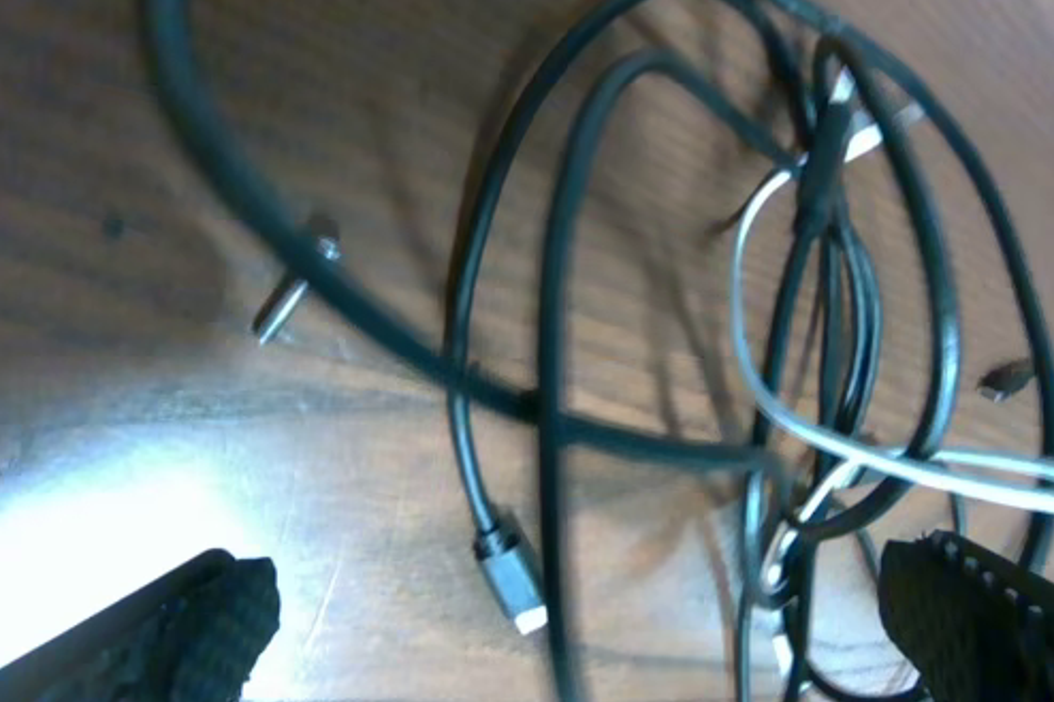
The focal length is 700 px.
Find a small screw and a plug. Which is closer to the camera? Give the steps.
Small screw: at (280, 306), depth ≈ 12.9 cm
Plug: at (508, 557), depth ≈ 16.6 cm
Compare the depths: 12.9 < 16.6
Closer: small screw
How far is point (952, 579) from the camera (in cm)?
7.9
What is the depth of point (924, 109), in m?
0.228
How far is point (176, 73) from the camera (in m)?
0.111
